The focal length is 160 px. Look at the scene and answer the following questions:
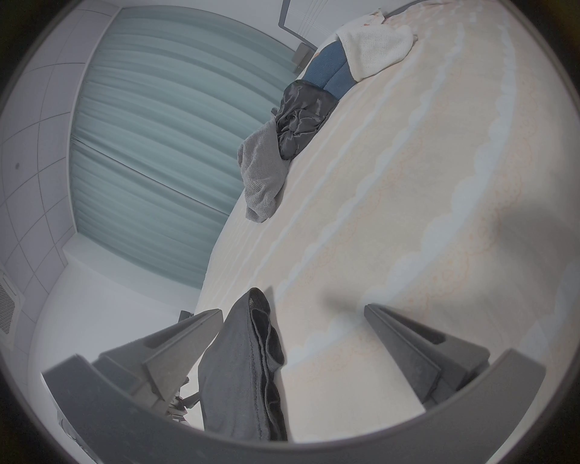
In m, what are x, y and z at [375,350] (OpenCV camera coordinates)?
(0.049, 0.066, 0.068)

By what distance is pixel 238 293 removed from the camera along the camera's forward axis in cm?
30.0

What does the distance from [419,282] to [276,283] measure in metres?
0.158

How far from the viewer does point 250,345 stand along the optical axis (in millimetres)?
141

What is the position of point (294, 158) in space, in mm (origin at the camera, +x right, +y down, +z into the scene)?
(12, -175, 349)

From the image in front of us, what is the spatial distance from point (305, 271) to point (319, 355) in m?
0.078

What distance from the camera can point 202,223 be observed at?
169.0 centimetres

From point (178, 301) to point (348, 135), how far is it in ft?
9.359

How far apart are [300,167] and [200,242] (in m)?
1.952

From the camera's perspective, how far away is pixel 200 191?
4.841 ft

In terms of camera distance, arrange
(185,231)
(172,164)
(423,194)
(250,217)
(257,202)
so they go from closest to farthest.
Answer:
(423,194), (257,202), (250,217), (172,164), (185,231)

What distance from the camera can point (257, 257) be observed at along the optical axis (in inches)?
11.22

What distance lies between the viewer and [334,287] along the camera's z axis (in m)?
0.115

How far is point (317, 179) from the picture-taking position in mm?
208

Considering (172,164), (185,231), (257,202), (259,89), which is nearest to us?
(257,202)

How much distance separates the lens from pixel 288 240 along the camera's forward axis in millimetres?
211

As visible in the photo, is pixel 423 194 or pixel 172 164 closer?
pixel 423 194

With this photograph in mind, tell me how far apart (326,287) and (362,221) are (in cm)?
6.0

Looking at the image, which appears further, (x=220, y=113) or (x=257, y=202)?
(x=220, y=113)

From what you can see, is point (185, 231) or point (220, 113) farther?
point (185, 231)

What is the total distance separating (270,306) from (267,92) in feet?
5.115

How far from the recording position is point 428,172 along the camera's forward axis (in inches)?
3.12

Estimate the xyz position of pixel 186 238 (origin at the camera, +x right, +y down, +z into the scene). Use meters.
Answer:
(-1.304, 0.069, 1.769)
